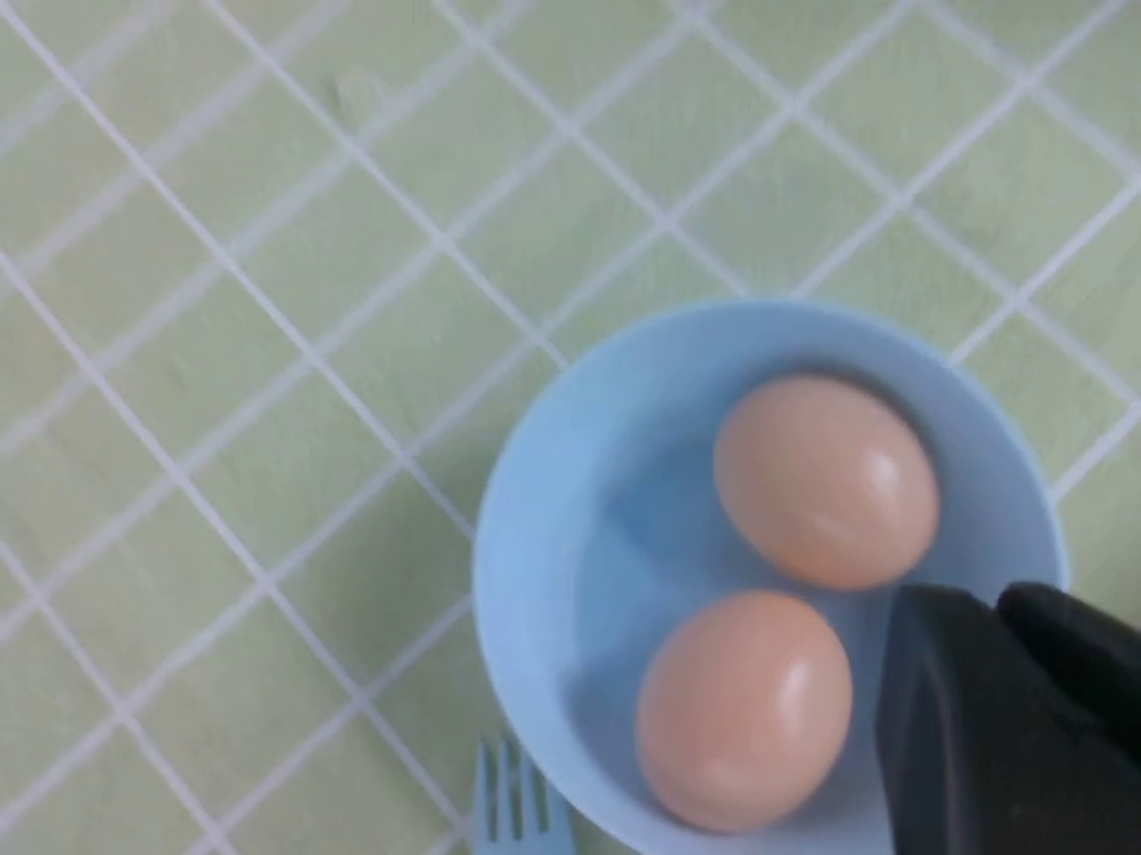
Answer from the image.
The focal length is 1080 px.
For the egg located at <826, 480>, the width is 5.4 centimeters.
From the viewpoint of this photo, the egg located at <826, 480> is 23.9 centimeters away.
Measured in 3D, the distance from the bowl located at <535, 533> to the egg located at <826, 480> is 7.0 centimeters.
